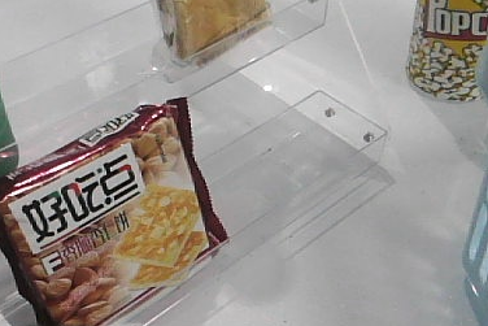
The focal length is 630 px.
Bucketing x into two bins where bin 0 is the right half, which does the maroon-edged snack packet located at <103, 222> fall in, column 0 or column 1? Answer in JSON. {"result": "column 1"}
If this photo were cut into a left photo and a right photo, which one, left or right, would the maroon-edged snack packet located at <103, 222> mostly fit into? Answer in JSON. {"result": "left"}
